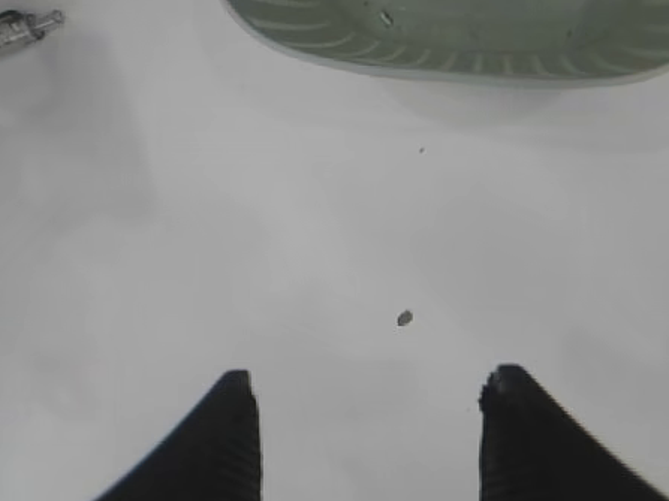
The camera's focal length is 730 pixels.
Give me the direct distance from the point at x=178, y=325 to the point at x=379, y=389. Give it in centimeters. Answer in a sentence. Measured point to point, the point at x=178, y=325 and the point at x=379, y=389 are 9.3 cm apart.
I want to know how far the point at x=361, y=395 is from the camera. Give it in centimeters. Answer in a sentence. The distance between the lens and the point at x=361, y=395 is 31.7 cm.
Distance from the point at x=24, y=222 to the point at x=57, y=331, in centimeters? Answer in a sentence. The real-world distance between the point at x=57, y=331 and the point at x=24, y=222 is approximately 5.1 cm.
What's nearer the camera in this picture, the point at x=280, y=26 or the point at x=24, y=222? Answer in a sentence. Of the point at x=280, y=26 and the point at x=24, y=222, the lower depth value goes to the point at x=280, y=26.
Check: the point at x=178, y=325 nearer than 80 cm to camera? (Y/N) Y
